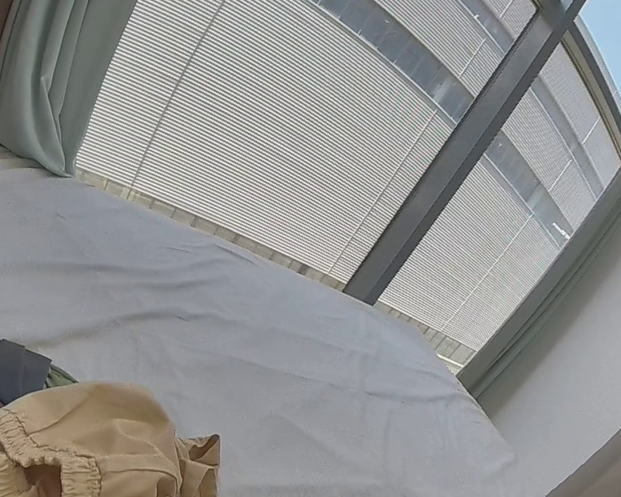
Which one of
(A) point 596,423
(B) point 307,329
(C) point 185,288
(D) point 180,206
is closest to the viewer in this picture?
(C) point 185,288

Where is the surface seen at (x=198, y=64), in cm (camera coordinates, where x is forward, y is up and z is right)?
(114.8, 61.4, -35.0)

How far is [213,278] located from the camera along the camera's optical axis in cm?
94.8

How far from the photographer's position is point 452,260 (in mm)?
1752

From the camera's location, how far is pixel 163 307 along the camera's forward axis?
0.682m

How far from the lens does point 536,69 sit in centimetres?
143.0

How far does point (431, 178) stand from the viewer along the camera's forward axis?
1.610 metres

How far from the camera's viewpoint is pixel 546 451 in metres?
1.607

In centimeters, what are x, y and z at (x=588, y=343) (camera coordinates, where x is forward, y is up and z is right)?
(172.1, -44.0, 157.5)

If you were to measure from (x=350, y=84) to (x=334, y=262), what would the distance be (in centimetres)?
74.1

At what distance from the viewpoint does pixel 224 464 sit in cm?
42.2

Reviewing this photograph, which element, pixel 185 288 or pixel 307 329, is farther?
pixel 307 329

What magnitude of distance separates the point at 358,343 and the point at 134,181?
3.062ft

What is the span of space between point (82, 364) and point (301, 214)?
1146mm

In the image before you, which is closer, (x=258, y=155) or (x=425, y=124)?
(x=258, y=155)

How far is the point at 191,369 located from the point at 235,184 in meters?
0.904

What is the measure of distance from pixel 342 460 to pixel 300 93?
1.196m

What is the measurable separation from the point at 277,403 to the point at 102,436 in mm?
394

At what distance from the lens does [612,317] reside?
5.514 feet

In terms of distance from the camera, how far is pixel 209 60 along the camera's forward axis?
1.160m

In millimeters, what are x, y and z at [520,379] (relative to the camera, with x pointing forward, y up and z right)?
(1932, -724, 1287)

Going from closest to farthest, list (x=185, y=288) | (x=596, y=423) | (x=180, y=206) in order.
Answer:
(x=185, y=288), (x=180, y=206), (x=596, y=423)
